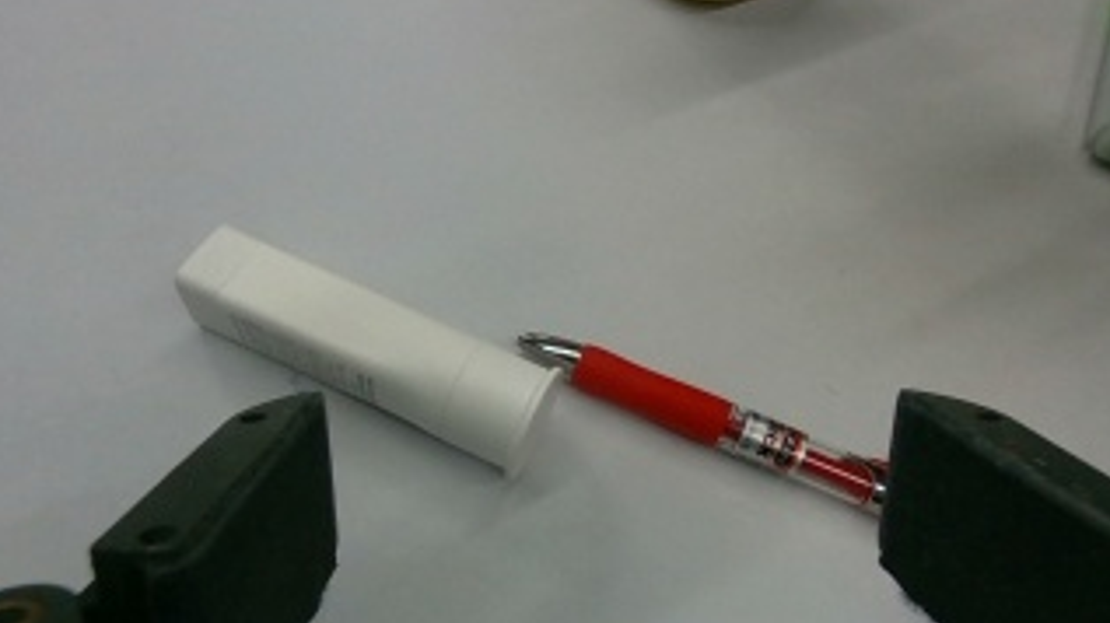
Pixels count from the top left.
How wide should I open the fingers to get around the white glue tube @ column 267, row 302 (millimetres)? Format: JSON
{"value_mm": 23}
